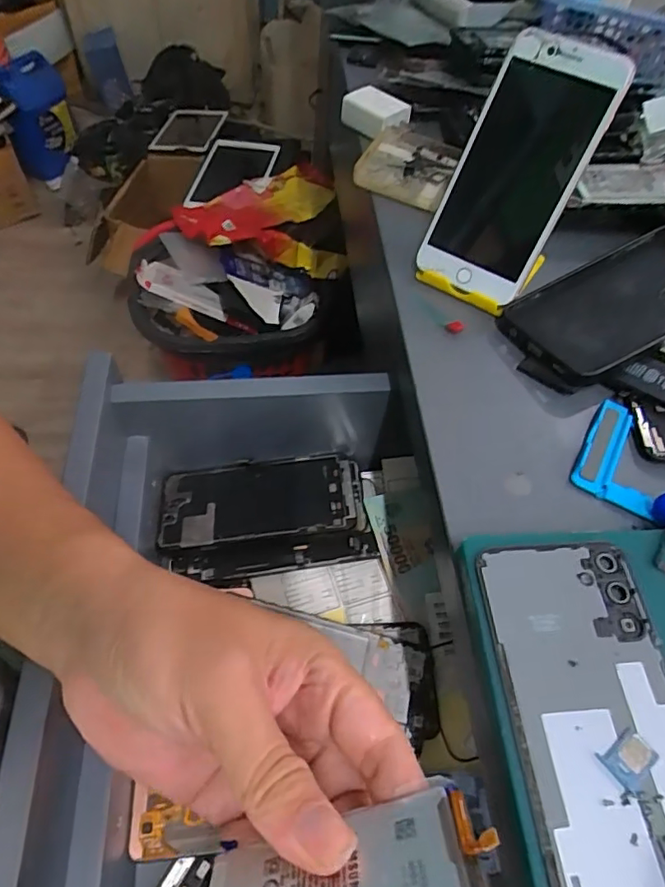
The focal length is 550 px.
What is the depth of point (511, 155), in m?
0.348
